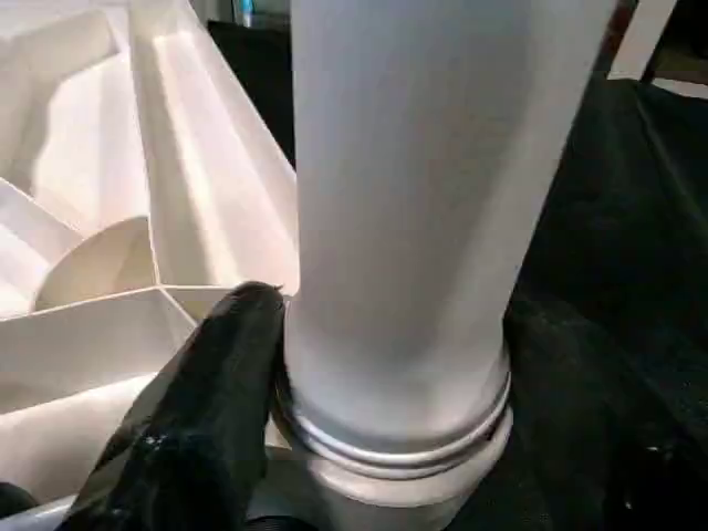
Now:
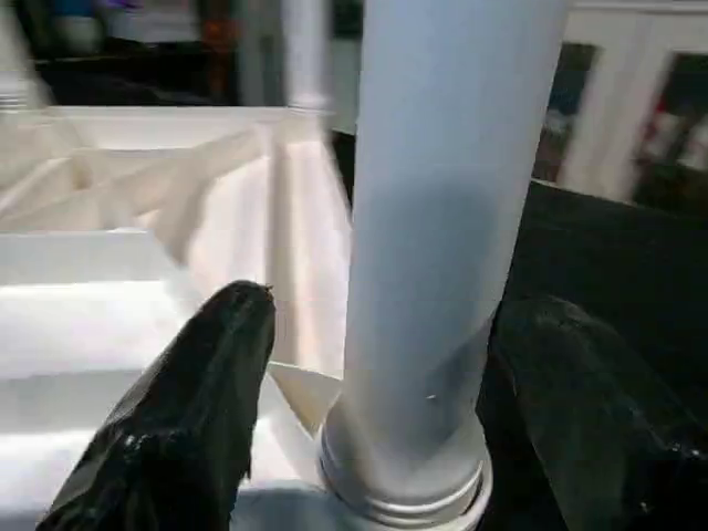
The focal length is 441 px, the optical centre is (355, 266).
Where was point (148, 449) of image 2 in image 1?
on the gripper
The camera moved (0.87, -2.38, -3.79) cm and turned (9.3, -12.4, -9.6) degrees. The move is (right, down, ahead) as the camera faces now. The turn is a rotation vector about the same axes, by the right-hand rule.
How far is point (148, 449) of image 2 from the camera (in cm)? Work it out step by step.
In image 1: it moves with the camera, so can't triangulate
Estimated depth ≈ 5.5 cm
